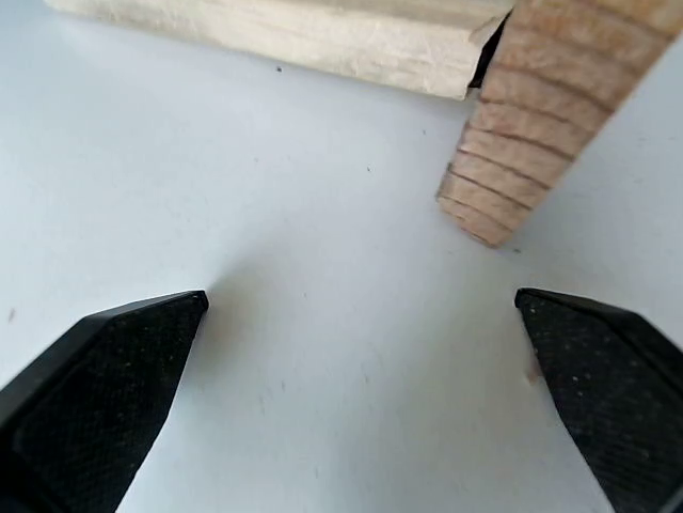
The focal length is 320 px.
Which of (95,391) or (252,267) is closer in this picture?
(95,391)

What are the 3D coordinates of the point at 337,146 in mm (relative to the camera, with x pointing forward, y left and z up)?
(126, 5, 51)

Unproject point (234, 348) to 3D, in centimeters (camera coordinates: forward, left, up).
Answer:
(9.5, 3.4, -2.1)

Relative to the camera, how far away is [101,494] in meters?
0.060

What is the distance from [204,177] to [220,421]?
88mm

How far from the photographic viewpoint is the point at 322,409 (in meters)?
0.087

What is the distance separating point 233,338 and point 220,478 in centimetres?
3.5

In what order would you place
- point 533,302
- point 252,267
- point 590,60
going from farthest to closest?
point 252,267 → point 533,302 → point 590,60

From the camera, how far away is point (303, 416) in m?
0.086

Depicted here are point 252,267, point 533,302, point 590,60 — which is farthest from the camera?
point 252,267

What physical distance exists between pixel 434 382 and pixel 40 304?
0.413ft

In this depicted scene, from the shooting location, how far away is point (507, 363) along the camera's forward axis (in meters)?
0.090

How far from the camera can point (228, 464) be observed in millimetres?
82

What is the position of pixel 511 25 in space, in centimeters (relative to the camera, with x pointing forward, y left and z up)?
(6.2, -3.1, 4.8)

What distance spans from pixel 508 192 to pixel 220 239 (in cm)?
9.0

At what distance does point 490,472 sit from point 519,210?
0.066 meters

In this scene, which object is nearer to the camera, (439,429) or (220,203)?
(439,429)

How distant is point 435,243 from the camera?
0.106 m

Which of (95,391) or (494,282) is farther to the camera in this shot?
(494,282)

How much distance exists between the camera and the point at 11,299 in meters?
0.105

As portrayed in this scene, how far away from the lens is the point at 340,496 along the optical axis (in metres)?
0.078

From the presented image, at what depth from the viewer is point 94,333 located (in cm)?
6.1

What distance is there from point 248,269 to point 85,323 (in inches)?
1.86
